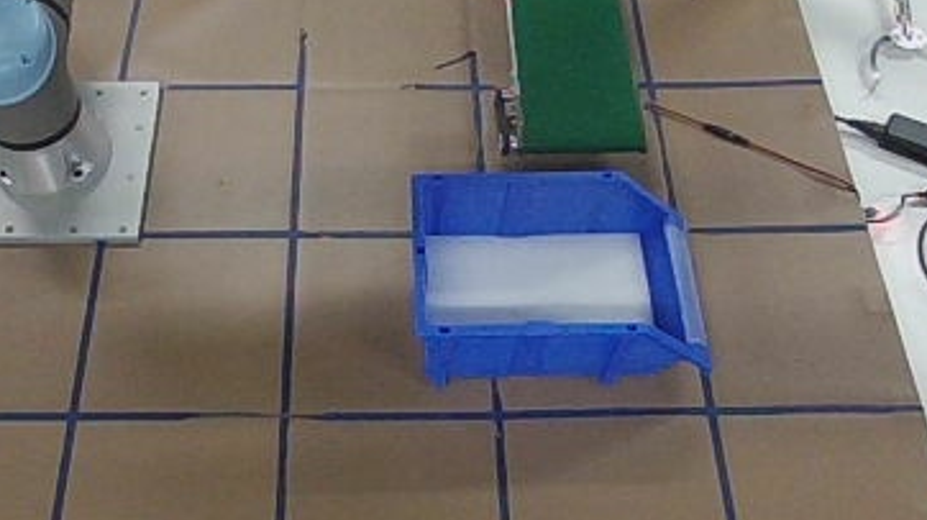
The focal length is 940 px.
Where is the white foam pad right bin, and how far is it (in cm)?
(467, 277), 111.3 cm
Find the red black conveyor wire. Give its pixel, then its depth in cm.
(718, 131), 125.6 cm
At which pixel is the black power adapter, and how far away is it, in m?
(910, 137), 1.329 m
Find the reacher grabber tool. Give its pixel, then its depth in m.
(905, 34), 1.427 m
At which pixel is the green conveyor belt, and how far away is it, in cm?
(574, 80), 121.1 cm
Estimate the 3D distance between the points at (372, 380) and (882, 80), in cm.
90.5
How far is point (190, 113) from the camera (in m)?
1.277
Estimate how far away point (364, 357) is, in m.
1.097
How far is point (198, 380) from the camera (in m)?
1.086
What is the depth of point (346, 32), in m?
1.340
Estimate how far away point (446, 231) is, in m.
1.132
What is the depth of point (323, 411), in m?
1.064
